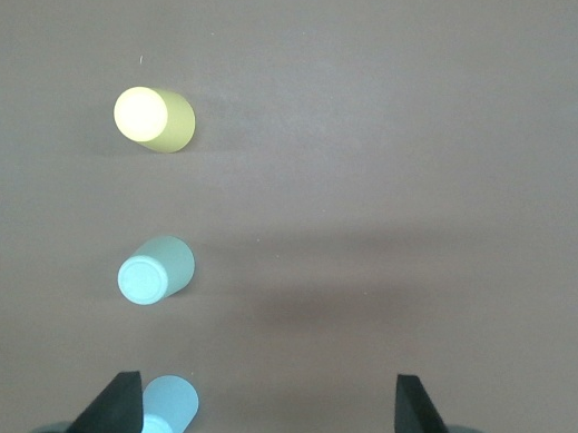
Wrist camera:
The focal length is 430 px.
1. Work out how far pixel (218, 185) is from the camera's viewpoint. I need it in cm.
54.7 centimetres.
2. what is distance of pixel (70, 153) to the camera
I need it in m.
0.549 metres.
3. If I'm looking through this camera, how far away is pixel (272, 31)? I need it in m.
0.524 metres.
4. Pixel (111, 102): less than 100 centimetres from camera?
Yes.
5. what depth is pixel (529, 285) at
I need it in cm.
54.7 centimetres.
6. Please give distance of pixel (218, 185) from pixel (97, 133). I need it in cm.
16.4 centimetres.
